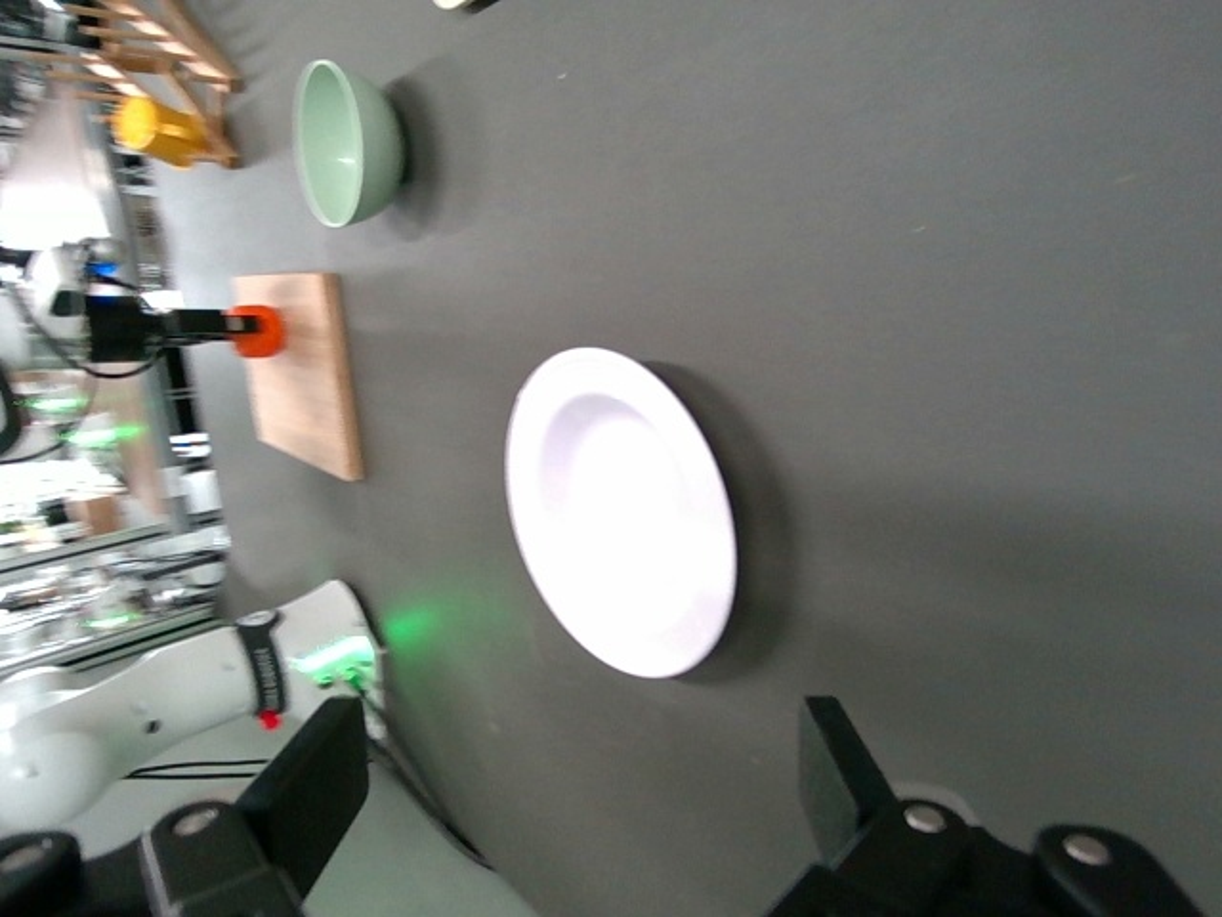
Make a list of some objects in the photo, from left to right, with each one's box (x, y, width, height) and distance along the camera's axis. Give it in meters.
1. wooden rack: [27, 0, 215, 168]; 1.018 m
2. yellow mug: [113, 96, 93, 72]; 0.924 m
3. wooden cutting board: [233, 273, 132, 208]; 0.938 m
4. light green bowl: [294, 59, 113, 168]; 0.669 m
5. white plate: [506, 348, 231, 330]; 0.509 m

